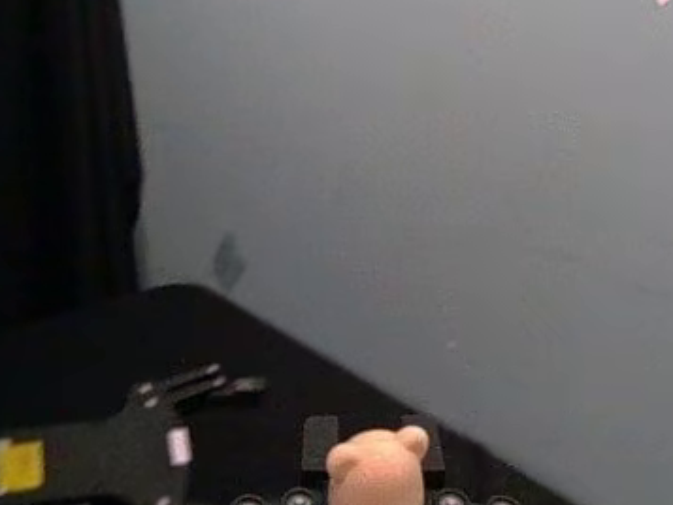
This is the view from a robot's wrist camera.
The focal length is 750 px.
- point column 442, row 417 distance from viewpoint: 647 mm.
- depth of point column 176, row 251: 963 mm.
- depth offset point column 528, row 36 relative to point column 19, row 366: -237 mm.
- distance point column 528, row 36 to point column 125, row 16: 602 mm.
